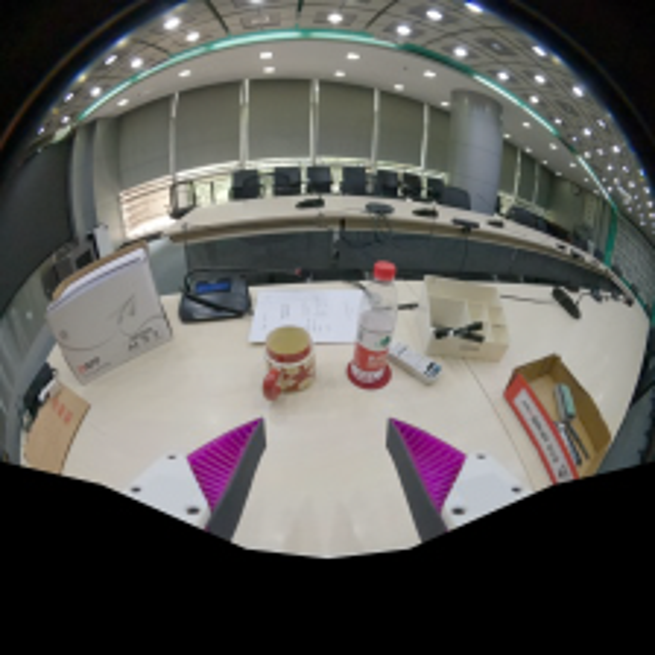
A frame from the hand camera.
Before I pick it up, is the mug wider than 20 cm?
No
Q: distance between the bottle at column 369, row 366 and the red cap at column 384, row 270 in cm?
17.6
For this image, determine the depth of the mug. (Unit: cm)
41.2
